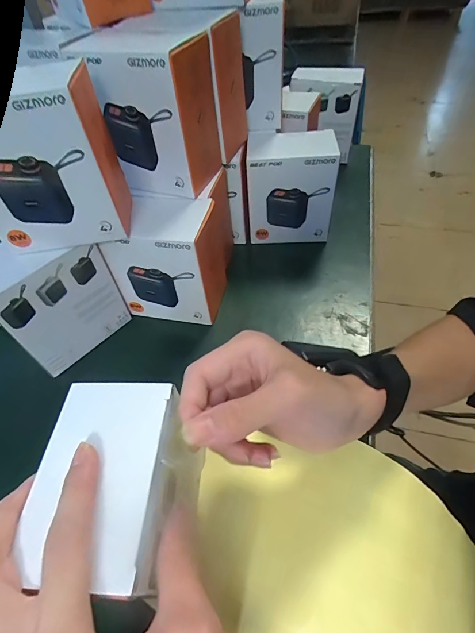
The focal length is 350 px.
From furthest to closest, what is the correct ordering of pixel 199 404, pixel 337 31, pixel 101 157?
1. pixel 337 31
2. pixel 101 157
3. pixel 199 404

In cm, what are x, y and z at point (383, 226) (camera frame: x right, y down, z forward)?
(67.8, -42.0, 161.6)

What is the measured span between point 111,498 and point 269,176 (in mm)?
331

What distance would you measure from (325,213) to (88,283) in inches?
10.81

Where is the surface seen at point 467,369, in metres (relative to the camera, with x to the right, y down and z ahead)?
(0.186, 0.043, 0.282)

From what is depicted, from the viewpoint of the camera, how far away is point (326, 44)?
1075 millimetres

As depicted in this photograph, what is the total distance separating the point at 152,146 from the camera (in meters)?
0.299

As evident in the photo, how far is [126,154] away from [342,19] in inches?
44.03

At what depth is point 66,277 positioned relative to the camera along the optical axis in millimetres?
302

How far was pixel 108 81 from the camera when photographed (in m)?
0.270

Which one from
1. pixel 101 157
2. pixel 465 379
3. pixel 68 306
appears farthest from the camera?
pixel 68 306

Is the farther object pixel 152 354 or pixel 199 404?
pixel 152 354

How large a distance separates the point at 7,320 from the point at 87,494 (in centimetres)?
18.4

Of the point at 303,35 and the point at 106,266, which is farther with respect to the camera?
the point at 303,35

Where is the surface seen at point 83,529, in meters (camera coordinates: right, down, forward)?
(-0.068, 0.095, 0.155)

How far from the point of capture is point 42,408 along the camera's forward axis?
36.5cm

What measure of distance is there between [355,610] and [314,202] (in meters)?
0.365

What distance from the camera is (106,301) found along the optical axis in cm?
35.0

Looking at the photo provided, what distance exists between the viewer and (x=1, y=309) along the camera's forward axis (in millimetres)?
272

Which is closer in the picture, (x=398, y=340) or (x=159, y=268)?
(x=159, y=268)

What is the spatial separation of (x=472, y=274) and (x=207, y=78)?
1.763m

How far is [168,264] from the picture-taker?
313 millimetres

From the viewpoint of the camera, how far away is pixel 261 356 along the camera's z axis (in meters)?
0.199
